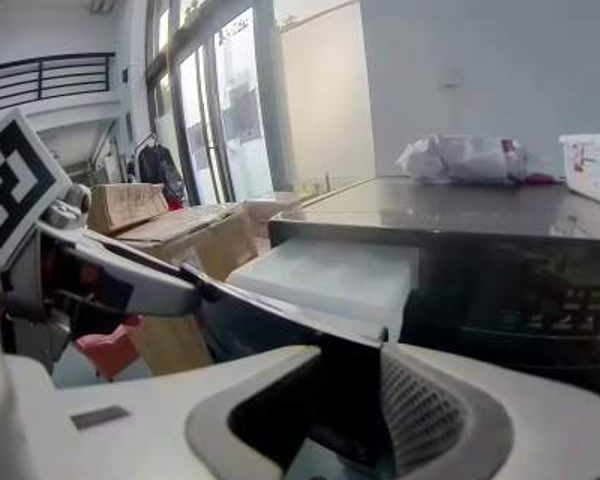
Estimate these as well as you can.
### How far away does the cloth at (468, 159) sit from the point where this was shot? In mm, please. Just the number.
327

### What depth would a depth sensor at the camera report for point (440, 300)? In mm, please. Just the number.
179

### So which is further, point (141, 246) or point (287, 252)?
point (141, 246)

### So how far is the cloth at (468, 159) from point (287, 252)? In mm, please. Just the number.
365

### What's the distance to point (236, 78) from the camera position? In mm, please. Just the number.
1793

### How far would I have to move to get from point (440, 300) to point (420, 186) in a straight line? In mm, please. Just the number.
270

